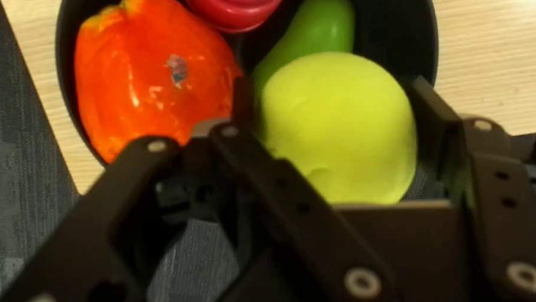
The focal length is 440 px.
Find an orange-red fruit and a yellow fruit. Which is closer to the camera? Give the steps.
Orange-red fruit: at (150, 73), depth ~ 17.7 cm
Yellow fruit: at (338, 133), depth ~ 13.6 cm
Comparison: 13.6 < 17.7
Closer: yellow fruit
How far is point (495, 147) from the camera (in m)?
0.108
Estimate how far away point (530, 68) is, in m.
0.264
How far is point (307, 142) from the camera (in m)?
0.138
